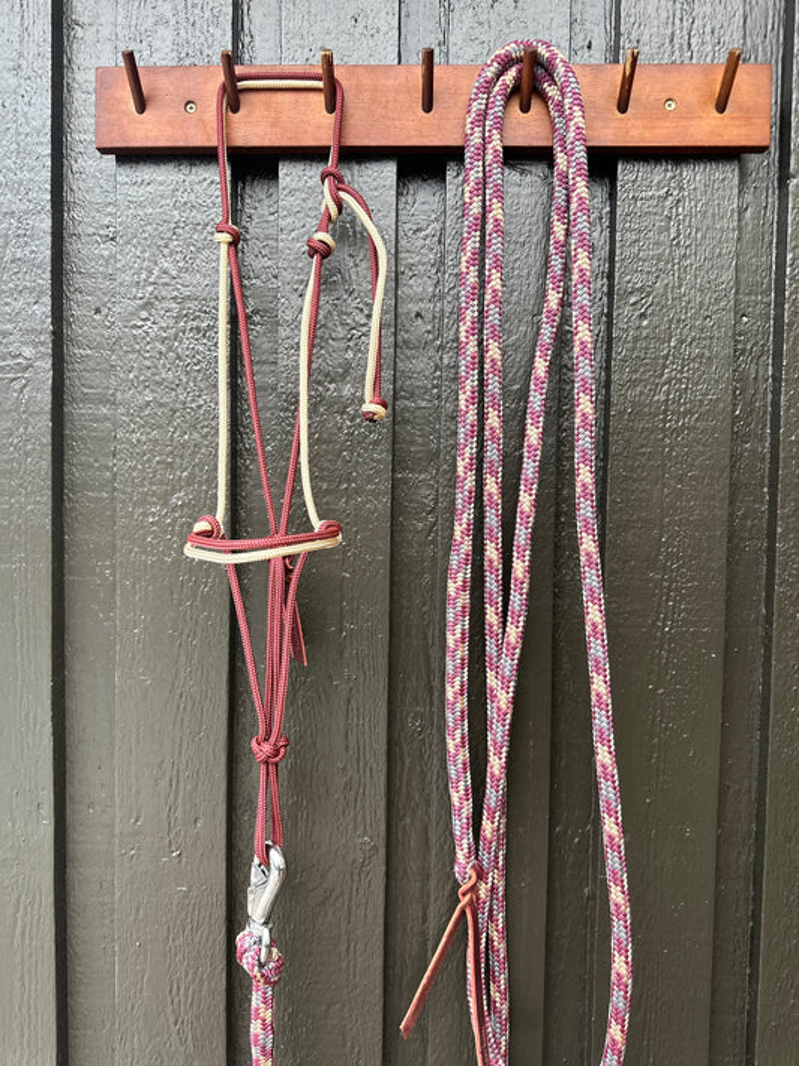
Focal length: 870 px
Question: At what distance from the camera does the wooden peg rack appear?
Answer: Around 67.4 centimetres.

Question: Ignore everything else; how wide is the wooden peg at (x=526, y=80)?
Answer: Around 0.9 centimetres.

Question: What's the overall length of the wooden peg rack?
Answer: Around 52.0 centimetres.

